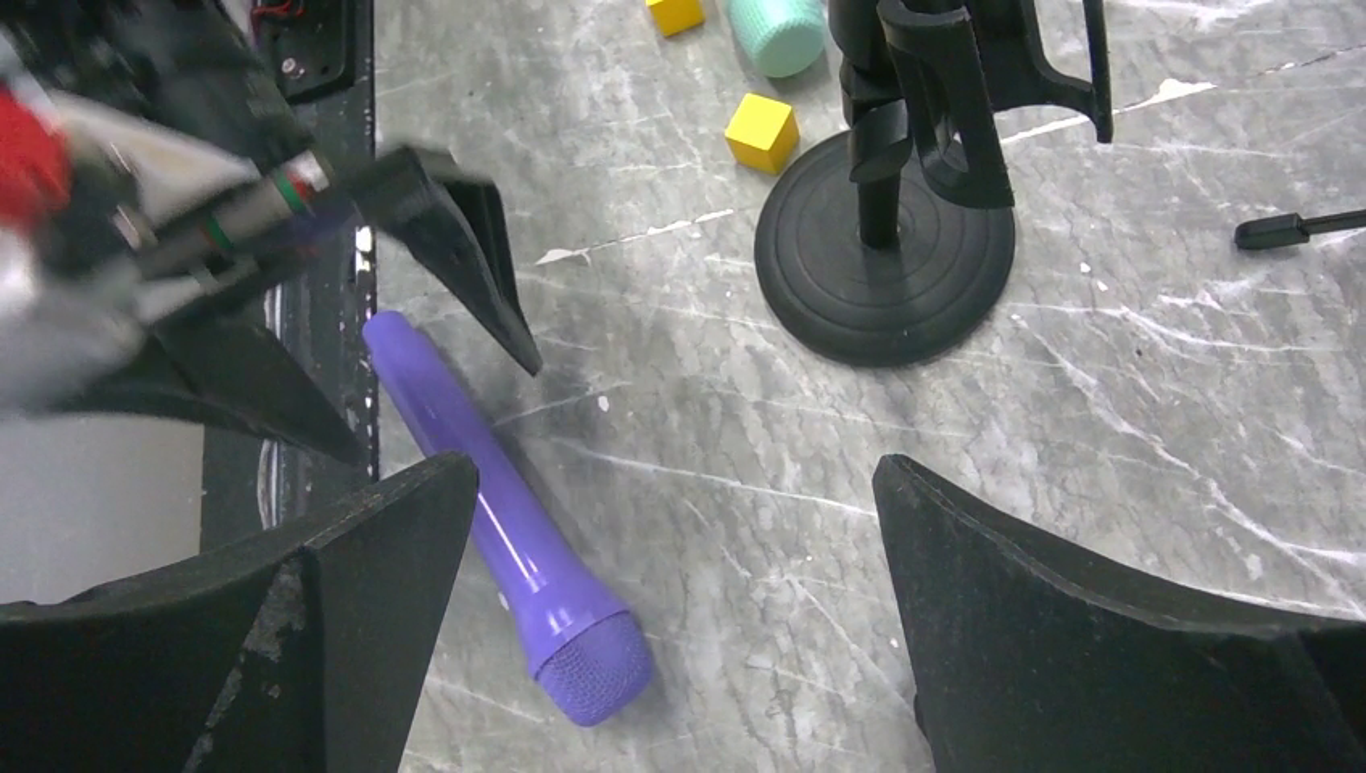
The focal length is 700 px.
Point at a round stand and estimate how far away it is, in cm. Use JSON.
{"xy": [880, 306], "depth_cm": 30.3}
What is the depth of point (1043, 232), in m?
0.308
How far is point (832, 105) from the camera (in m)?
0.350
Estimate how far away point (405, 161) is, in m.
0.190
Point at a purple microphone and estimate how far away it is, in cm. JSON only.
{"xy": [590, 664], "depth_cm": 27.8}
